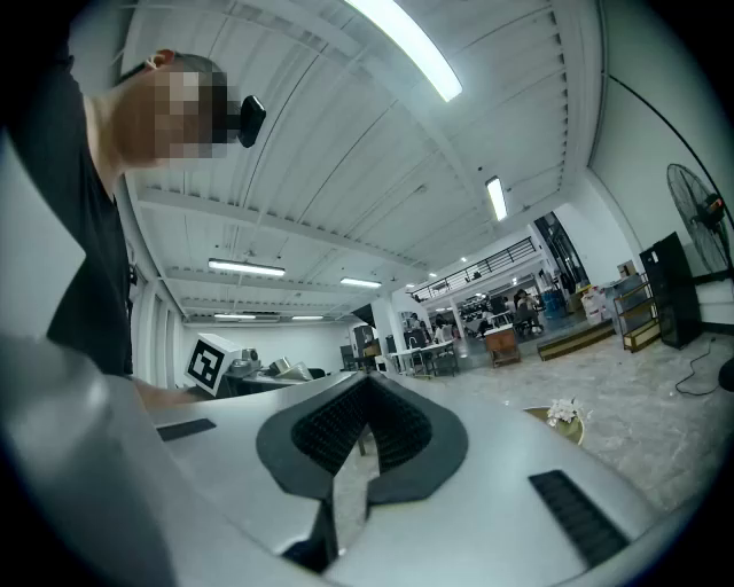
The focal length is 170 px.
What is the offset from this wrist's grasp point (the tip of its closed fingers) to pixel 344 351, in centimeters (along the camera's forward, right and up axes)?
(528.0, -75.7, -210.7)

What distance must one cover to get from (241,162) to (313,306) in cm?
454.7

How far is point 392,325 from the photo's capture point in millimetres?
5221

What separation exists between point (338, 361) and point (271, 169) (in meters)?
5.415

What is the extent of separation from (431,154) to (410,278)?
154.24 inches

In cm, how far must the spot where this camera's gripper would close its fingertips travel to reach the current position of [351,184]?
216.7

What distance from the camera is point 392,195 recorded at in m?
2.148

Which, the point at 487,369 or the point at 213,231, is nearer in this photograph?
the point at 213,231

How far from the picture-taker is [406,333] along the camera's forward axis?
16.574 feet

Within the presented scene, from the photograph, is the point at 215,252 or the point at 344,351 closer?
the point at 215,252

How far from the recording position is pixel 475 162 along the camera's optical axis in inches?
68.68

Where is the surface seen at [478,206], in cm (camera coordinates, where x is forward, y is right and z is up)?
(253.5, 192.8, 137.0)

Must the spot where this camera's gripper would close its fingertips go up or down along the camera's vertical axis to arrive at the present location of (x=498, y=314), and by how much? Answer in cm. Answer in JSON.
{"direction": "down", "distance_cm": 74.8}

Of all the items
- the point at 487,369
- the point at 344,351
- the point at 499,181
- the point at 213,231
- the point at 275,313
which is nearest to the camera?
the point at 499,181

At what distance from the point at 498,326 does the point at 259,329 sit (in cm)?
674.1

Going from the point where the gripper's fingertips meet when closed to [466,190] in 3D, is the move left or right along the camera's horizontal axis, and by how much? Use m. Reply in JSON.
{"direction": "right", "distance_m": 1.511}

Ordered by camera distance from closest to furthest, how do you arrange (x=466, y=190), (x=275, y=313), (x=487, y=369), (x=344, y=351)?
1. (x=466, y=190)
2. (x=487, y=369)
3. (x=275, y=313)
4. (x=344, y=351)

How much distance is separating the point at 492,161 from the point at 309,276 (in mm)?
4022

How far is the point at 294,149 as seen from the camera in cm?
131.1

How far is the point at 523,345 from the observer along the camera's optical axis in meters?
2.871

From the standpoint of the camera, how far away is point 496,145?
4.850ft

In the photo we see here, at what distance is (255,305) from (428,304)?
6.239 meters

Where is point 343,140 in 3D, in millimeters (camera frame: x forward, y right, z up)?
(1346, -234, 1388)

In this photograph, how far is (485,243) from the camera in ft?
12.319

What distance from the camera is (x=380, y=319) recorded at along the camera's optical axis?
219.00 inches

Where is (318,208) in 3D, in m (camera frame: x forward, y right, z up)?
(2.091, -0.650, 1.016)
